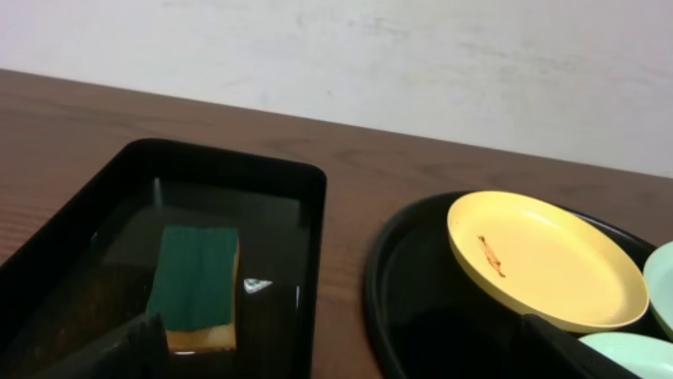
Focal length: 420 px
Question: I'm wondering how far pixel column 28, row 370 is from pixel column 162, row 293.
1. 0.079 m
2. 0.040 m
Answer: 1. 0.079 m

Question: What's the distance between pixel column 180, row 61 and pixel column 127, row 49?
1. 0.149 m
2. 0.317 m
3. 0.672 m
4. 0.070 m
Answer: 4. 0.070 m

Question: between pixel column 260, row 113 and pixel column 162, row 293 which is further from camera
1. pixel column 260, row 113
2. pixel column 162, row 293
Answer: 1. pixel column 260, row 113

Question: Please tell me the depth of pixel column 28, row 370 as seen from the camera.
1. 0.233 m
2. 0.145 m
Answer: 1. 0.233 m

